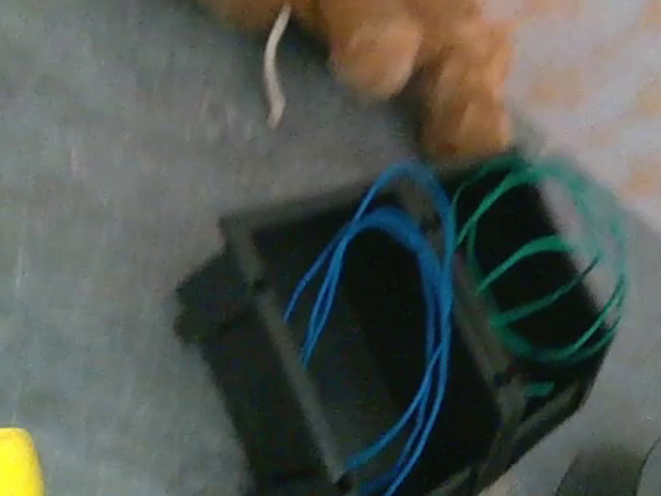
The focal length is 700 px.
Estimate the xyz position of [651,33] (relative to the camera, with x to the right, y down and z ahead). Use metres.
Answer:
(0.260, -0.174, 0.541)

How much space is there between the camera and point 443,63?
0.462m

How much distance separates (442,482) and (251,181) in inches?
7.92

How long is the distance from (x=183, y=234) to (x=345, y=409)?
133 mm

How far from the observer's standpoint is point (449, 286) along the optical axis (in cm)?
36.9

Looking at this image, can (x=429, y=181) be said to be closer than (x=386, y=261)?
Yes

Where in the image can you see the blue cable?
[393,327]

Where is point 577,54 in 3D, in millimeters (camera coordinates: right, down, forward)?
(211, -165, 576)

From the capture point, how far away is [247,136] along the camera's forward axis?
43.5cm

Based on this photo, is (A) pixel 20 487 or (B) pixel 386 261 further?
(B) pixel 386 261

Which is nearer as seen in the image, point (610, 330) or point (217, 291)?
point (217, 291)

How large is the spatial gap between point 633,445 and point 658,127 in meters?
0.278

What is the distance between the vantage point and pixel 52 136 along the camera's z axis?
0.362 meters

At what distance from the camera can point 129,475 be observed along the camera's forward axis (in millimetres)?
325

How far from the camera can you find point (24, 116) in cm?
35.7

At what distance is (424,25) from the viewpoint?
0.434m

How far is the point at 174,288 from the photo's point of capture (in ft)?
1.216

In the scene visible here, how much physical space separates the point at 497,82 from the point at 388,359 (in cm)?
21.7
